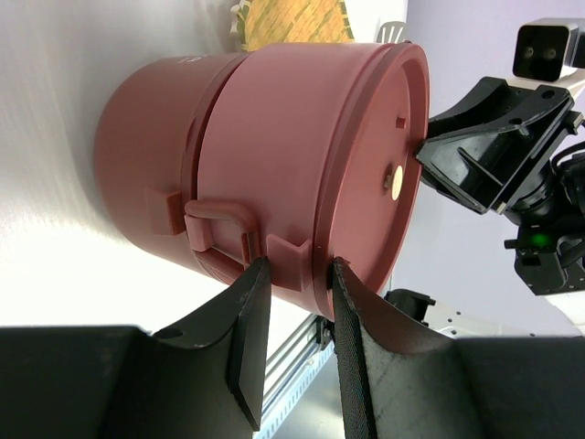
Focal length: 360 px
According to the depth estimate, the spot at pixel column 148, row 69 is eight inches from the camera.
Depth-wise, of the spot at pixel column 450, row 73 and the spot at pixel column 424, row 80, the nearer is the spot at pixel column 424, row 80.
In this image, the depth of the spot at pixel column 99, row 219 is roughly nine inches.
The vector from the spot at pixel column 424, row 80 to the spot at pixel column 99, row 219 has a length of nine inches.
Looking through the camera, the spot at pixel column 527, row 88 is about eleven inches away.
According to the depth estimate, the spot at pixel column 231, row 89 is six inches from the camera.
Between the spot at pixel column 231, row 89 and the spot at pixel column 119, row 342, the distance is six inches.
